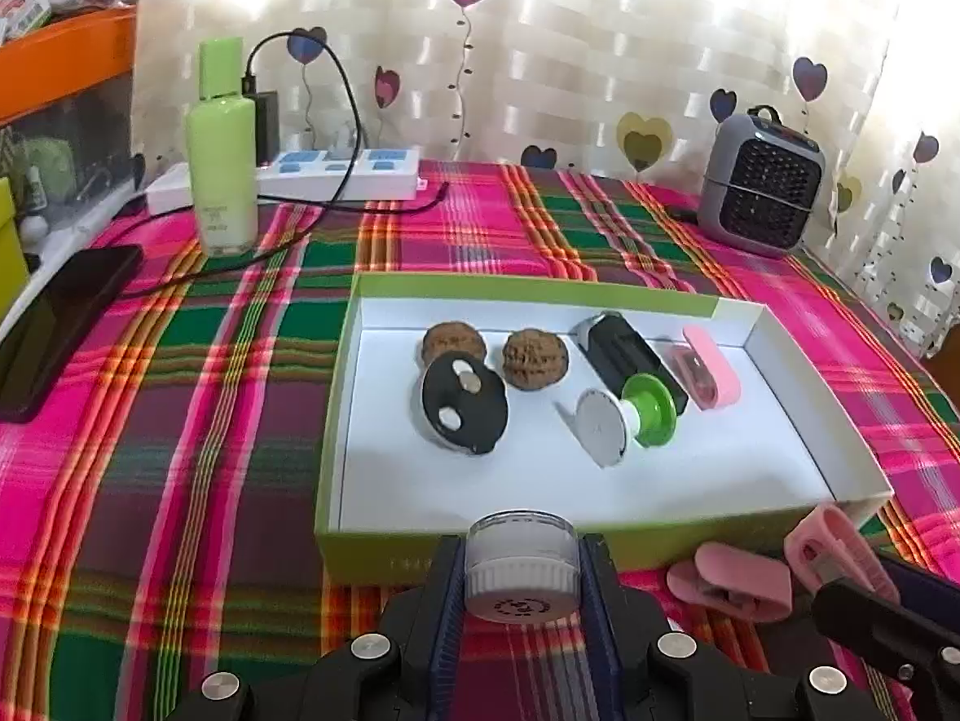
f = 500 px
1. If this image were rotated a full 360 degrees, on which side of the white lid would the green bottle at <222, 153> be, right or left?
left
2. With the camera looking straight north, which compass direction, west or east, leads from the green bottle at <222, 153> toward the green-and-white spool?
east
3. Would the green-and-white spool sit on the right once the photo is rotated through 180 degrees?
no
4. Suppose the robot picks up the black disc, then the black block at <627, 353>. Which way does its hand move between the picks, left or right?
right
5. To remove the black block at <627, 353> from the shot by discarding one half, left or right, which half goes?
right
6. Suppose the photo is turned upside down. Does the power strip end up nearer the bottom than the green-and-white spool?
yes
